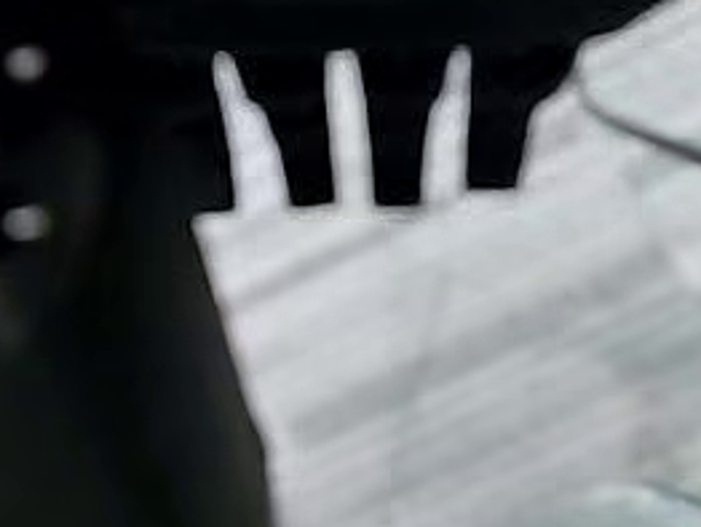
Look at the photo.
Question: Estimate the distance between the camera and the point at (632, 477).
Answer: 584mm

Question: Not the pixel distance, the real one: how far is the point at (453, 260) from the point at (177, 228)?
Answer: 607mm

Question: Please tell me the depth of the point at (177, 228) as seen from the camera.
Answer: 70mm

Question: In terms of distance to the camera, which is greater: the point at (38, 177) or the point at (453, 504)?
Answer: the point at (453, 504)

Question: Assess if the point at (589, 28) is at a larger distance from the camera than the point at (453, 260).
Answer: nope

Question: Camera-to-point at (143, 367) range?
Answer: 68mm

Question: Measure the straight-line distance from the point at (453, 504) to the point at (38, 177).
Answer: 600mm

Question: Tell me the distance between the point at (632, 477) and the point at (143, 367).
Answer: 579mm

